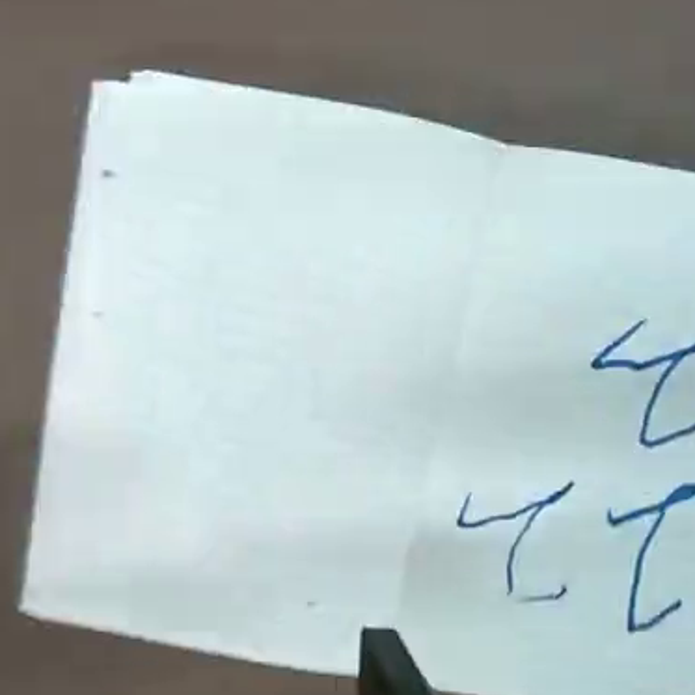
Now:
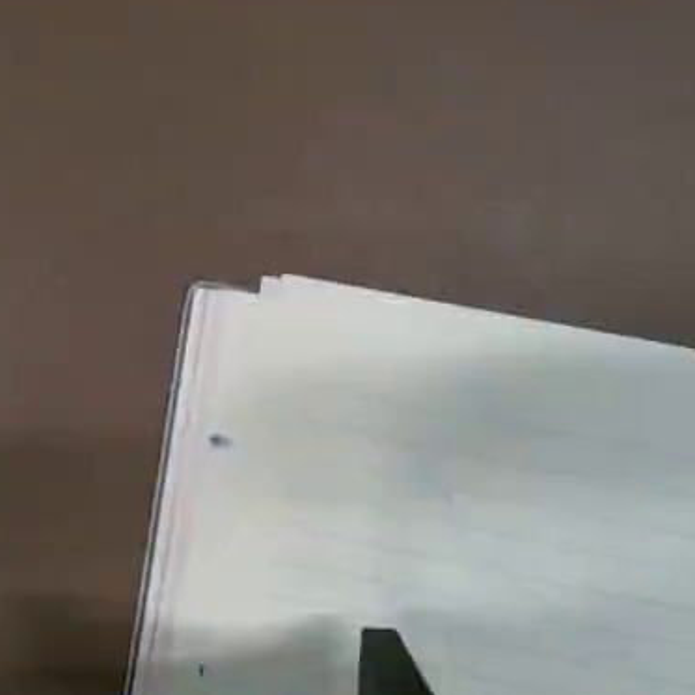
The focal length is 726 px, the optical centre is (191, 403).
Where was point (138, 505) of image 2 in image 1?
[58, 218]
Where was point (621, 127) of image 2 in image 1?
out of view
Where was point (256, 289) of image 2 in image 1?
[127, 80]
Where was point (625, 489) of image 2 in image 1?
[348, 200]
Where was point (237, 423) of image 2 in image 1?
[115, 163]
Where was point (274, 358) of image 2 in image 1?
[137, 122]
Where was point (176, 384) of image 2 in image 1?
[79, 142]
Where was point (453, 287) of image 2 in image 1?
[249, 79]
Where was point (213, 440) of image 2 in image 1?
[100, 173]
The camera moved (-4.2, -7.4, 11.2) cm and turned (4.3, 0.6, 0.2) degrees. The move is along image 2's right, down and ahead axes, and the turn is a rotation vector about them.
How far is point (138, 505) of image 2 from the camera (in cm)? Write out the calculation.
In image 1: (58, 218)
Lens distortion: small
Corrected for the turn = (58, 218) rotated by (-4.3, -0.6, -0.2) degrees = (52, 275)
Shift in y = 275 - 505 = -230 px
Pixels from centre = 275 - 403 = -128 px
Depth = (focal length · move down - pixels from centre · move ahead) / shift = (726 · (-7.4) - (-128) · 11.2) / (-230) = (-5372.4 - (-1433.6)) / (-230) = -3938.8 / (-230) = 17.1 cm
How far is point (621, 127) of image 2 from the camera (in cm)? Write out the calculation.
In image 1: out of view, so can't triangulate
Depth ≈ 16.4 cm
